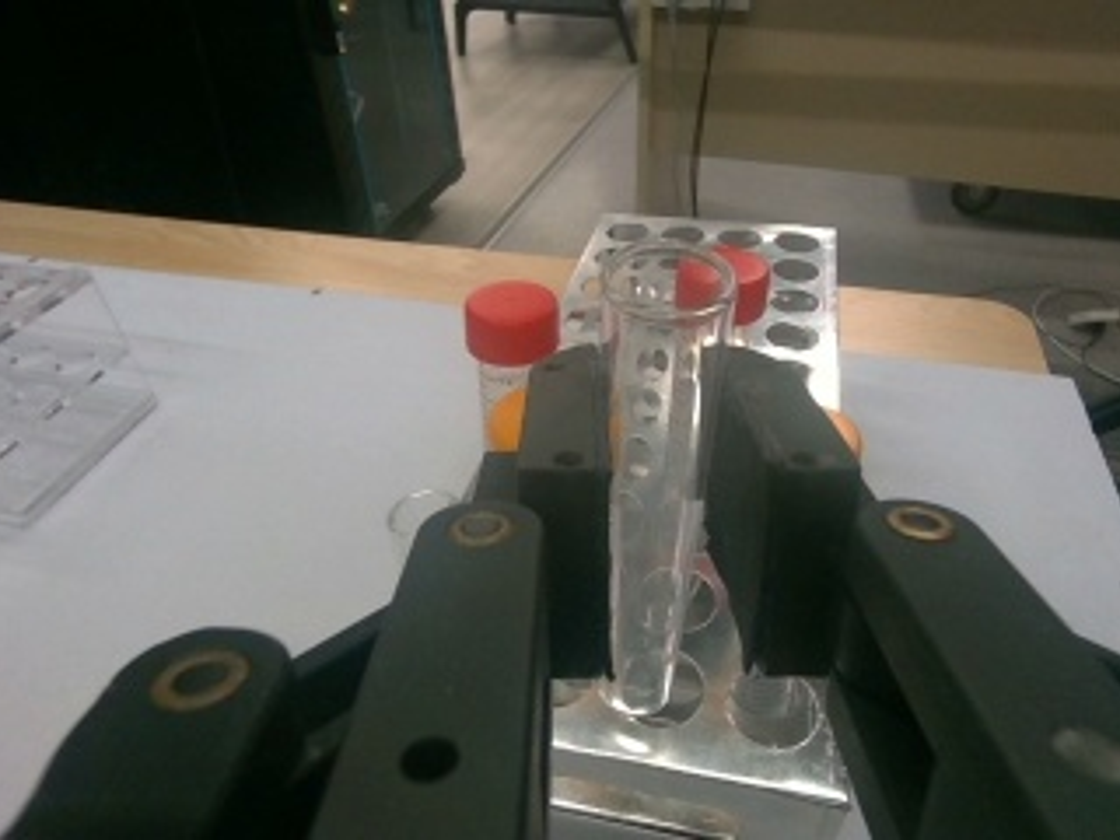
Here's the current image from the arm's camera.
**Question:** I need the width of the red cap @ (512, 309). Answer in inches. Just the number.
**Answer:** 0.8

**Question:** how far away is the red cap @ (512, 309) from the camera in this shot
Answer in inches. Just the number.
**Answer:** 6.5

